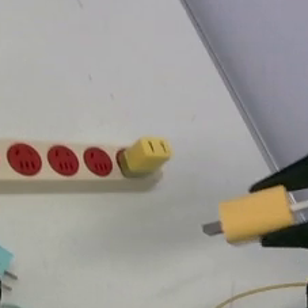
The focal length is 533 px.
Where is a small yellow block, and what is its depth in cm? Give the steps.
Location: (146, 155)
Opposite edges: (121, 170), (168, 143)
Size in the image = √((168 − 121)² + (170 − 143)²) = 54 px
True size ≈ 6.1 cm
Distance = focal length × true size ÷ size in the image = 533 × 6.1 ÷ 54 = 60.2 cm
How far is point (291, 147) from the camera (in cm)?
92.9
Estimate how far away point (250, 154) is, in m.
0.85
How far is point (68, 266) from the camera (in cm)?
53.9
